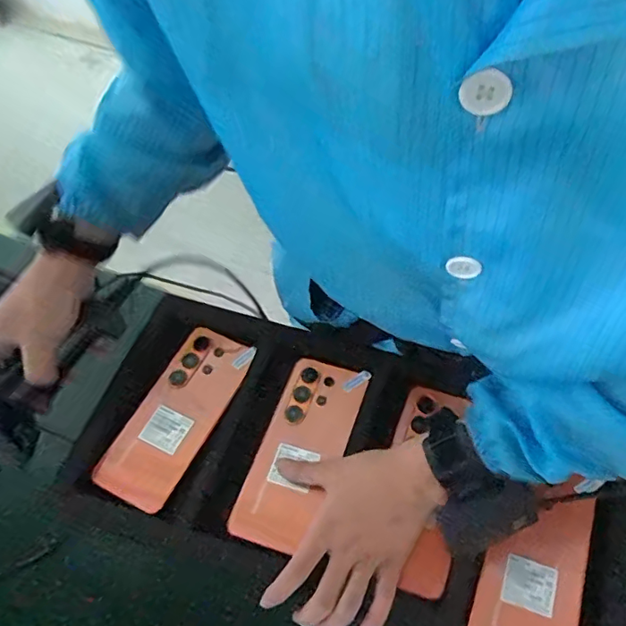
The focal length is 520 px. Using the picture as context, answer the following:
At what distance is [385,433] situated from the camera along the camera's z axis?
0.466 metres

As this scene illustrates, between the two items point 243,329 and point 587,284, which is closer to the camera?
point 587,284

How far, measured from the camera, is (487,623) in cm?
36.0

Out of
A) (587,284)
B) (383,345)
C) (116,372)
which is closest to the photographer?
(587,284)

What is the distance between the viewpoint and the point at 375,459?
0.423 meters

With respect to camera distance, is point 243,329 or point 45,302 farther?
point 243,329

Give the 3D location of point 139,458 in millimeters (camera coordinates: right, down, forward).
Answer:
(-152, 135, 503)

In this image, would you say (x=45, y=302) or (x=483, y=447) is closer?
(x=483, y=447)

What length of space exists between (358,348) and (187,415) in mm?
173

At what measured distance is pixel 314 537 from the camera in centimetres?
40.8

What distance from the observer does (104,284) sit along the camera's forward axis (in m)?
0.513

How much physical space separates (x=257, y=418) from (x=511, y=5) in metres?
0.404

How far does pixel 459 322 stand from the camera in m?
0.327

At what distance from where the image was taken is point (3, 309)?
0.492 m

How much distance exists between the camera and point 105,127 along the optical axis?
1.470ft

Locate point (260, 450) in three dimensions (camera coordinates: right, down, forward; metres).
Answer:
(-0.044, 0.127, 0.484)

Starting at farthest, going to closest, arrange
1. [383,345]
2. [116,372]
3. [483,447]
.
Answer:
1. [116,372]
2. [383,345]
3. [483,447]

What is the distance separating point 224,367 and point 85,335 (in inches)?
4.93

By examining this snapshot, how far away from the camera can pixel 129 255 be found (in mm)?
515

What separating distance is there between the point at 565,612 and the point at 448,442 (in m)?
0.157

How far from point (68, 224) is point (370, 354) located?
0.282 metres

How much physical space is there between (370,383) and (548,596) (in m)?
0.232

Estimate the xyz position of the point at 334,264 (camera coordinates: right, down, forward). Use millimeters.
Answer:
(18, -34, 375)
